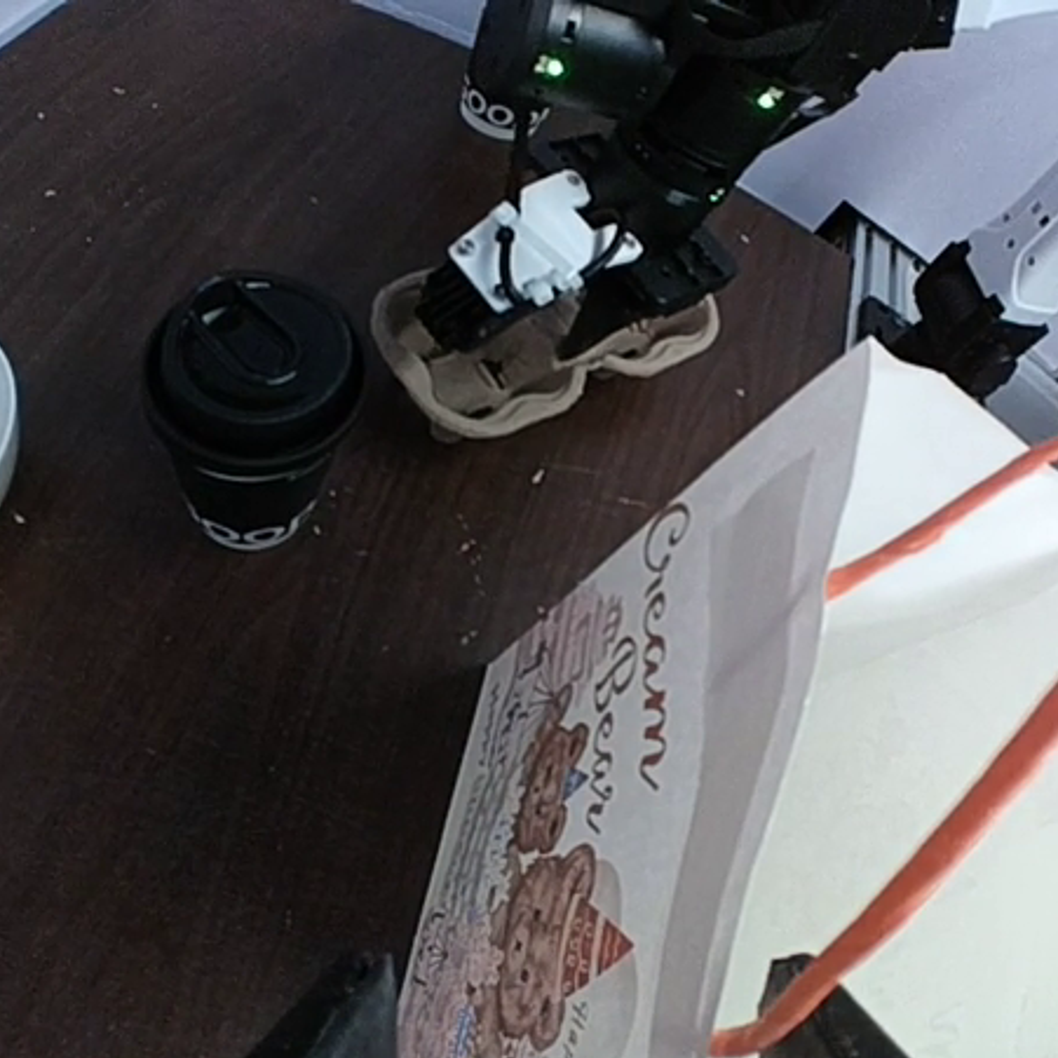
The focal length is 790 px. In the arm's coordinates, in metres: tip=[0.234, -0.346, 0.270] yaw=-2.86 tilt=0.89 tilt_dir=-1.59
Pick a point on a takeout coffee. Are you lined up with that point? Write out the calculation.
Takeout coffee: pixel (252, 435)
Going straight down, the gripper lands at: (375, 929)
Gap right in the image ≈ -0.070 m
Gap up in the image ≈ 0.160 m
Image right, in the arm's axes = (cos(yaw), sin(yaw)) = (cos(-2.86), sin(-2.86)) = (-0.961, -0.278)
Image up, in the arm's axes = (-sin(yaw), cos(yaw)) = (0.278, -0.961)
Move = gap right × image right + gap up × image up = -0.070 × (-0.961, -0.278) + 0.160 × (0.278, -0.961) = (0.112, -0.134) m
Target = tip + move = (0.234, -0.346) + (0.112, -0.134) = (0.346, -0.480) m
Length of the move = √(0.112² + (-0.134)²) = 0.175 m
Lined up (within 0.02 m)? 0.175 ≥ 0.02, so no
